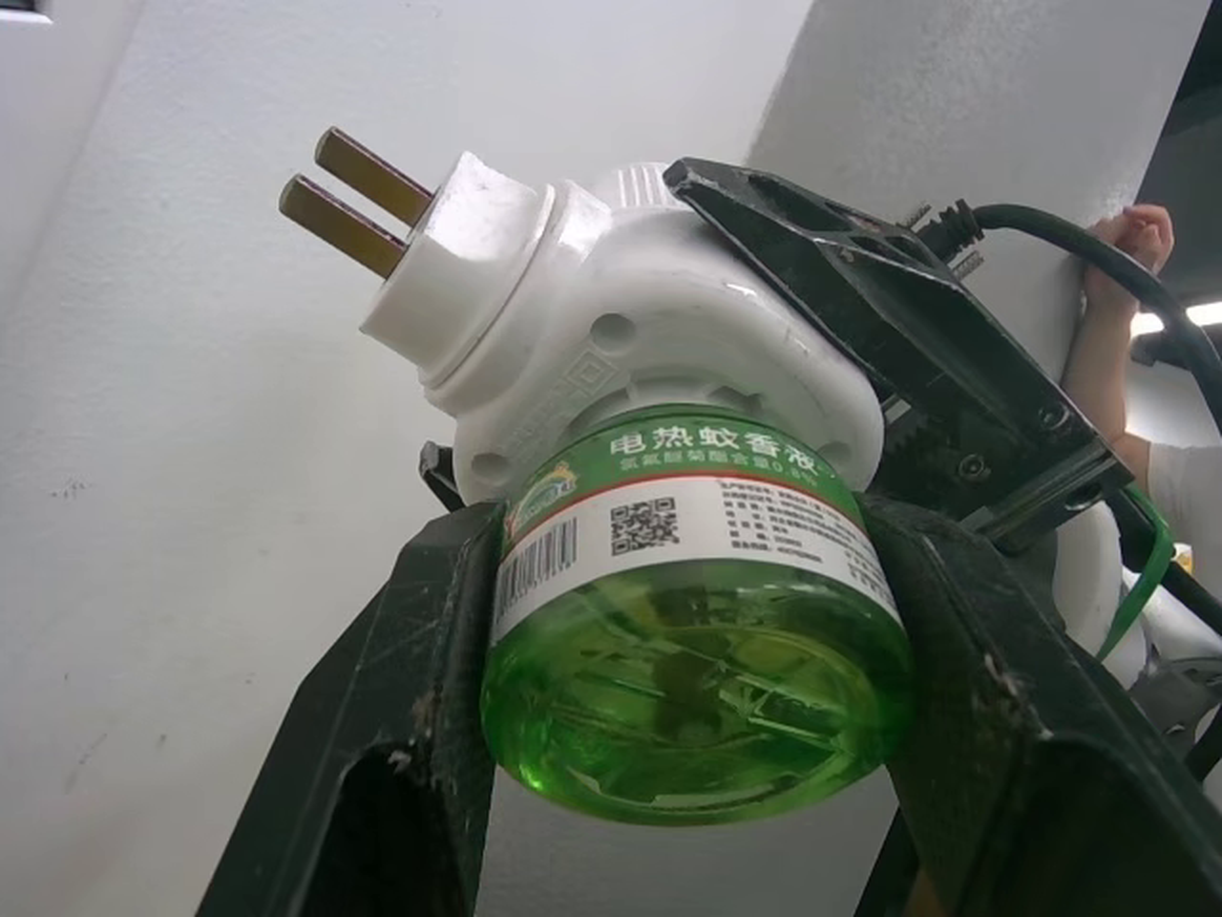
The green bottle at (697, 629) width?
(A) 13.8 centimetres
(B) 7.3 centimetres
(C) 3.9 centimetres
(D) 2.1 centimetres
(C) 3.9 centimetres
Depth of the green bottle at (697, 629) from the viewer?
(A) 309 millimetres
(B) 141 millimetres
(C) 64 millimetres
(C) 64 millimetres
